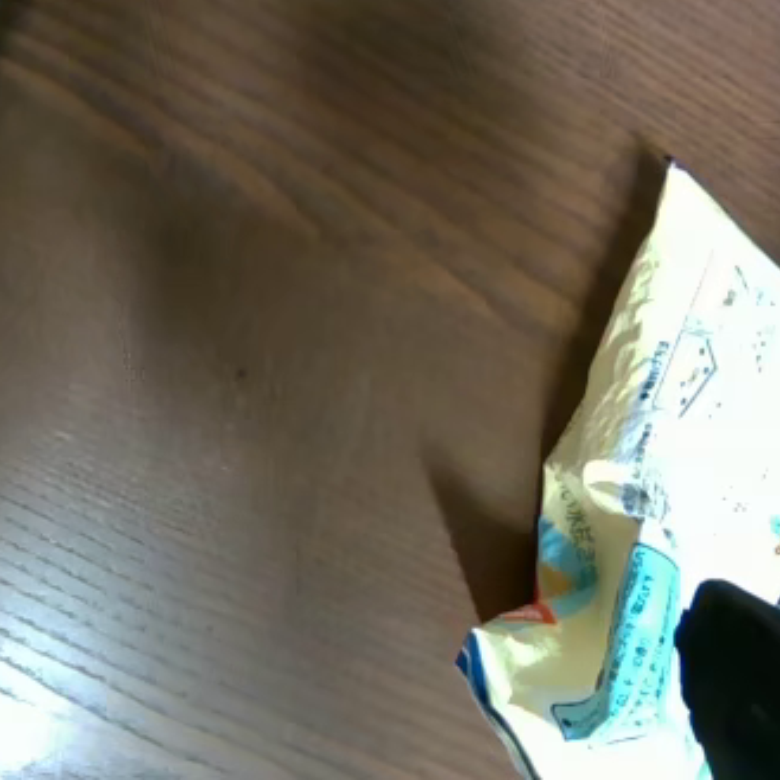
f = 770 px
<question>my fingertips and the yellow-white pouch at (688, 494), less than 100 millimetres apart?</question>
<answer>No.</answer>
